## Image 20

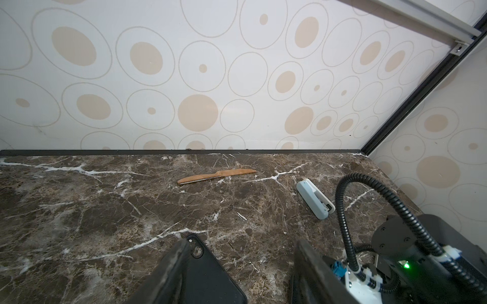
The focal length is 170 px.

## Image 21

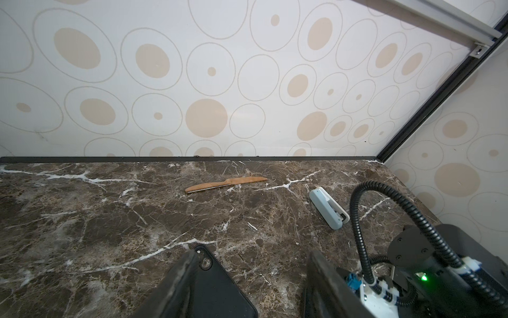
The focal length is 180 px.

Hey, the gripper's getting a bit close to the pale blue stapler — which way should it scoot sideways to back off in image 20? left
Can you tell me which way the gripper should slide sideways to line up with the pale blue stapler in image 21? right
